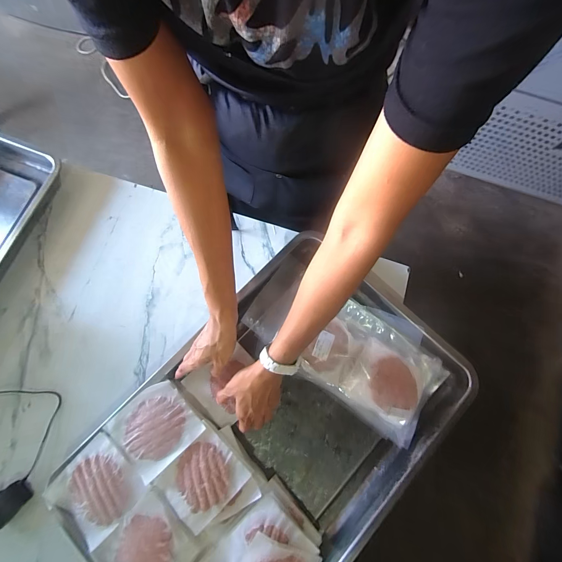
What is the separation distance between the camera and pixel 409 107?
186 mm

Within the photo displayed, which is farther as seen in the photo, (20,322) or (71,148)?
(71,148)

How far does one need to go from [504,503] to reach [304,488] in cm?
110.9

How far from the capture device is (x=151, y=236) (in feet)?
1.825

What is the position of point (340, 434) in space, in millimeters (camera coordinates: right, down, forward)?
(99, 255, 475)

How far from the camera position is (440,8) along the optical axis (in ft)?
0.494

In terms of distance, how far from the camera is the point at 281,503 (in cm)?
42.4

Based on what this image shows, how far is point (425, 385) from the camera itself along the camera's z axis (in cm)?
46.4

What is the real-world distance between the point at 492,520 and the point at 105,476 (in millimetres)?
1358

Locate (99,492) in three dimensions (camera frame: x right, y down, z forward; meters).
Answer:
(-0.259, 0.302, 0.409)

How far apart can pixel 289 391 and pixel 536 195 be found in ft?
4.652

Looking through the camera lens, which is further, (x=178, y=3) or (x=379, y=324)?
(x=379, y=324)

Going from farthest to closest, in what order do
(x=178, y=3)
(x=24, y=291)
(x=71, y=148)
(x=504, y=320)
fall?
(x=71, y=148) > (x=504, y=320) > (x=24, y=291) > (x=178, y=3)

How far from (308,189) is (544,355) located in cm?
132.8

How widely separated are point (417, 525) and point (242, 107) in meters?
1.525

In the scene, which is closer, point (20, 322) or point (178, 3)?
point (178, 3)

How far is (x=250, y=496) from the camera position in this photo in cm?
42.1

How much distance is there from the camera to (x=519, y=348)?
3.934 ft

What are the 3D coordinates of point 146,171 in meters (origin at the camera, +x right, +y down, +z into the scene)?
(-0.701, -0.568, 1.483)

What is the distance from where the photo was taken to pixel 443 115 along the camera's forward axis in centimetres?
17.9

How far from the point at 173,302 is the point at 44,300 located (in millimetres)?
232

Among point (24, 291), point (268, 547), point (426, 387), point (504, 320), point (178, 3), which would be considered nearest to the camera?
point (178, 3)

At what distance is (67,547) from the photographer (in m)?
0.429
